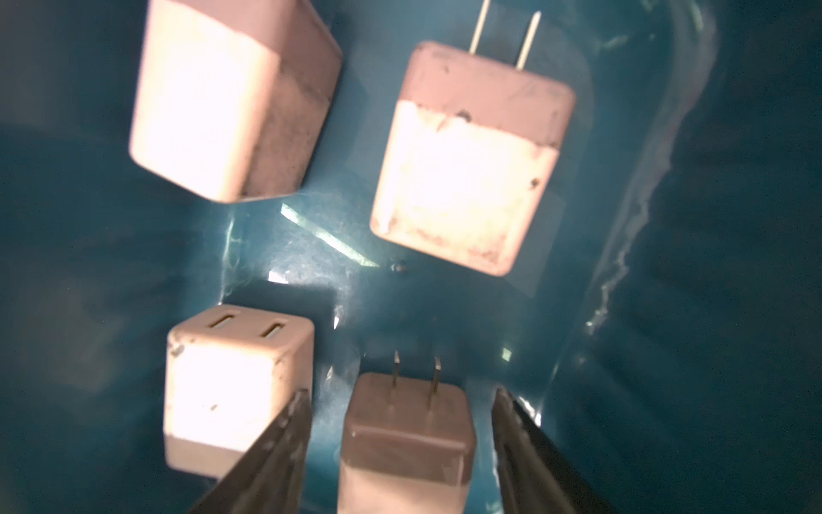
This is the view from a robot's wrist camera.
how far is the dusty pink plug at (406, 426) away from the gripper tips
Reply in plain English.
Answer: It's 0.3 inches.
